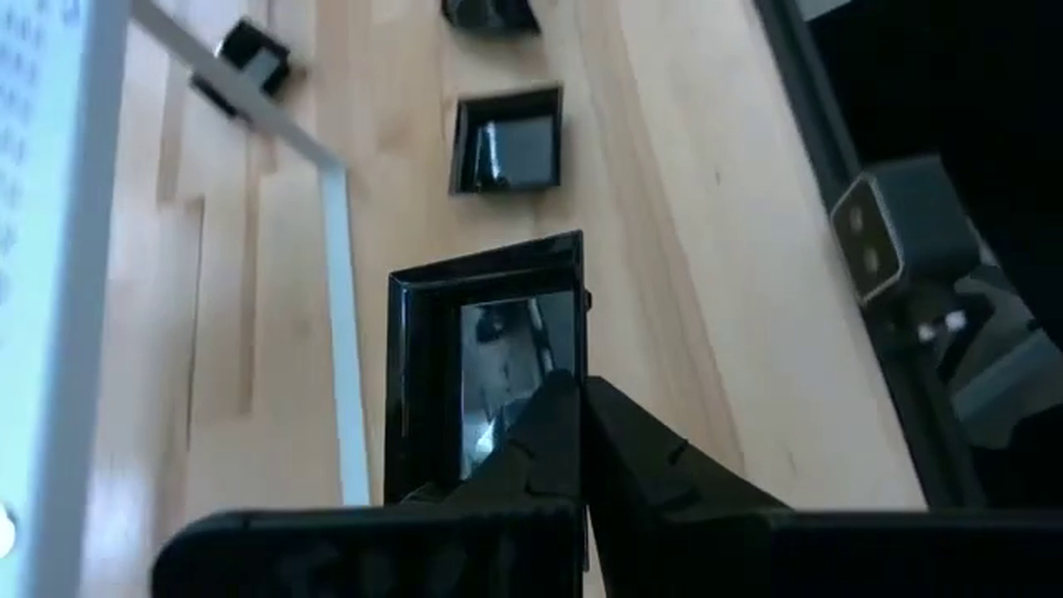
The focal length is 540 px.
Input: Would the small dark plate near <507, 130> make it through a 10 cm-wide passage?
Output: yes
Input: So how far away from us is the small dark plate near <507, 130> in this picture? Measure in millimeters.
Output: 308 mm
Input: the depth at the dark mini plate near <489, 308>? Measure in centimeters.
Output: 13.1 cm
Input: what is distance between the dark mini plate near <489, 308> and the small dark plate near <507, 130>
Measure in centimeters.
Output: 20.3 cm
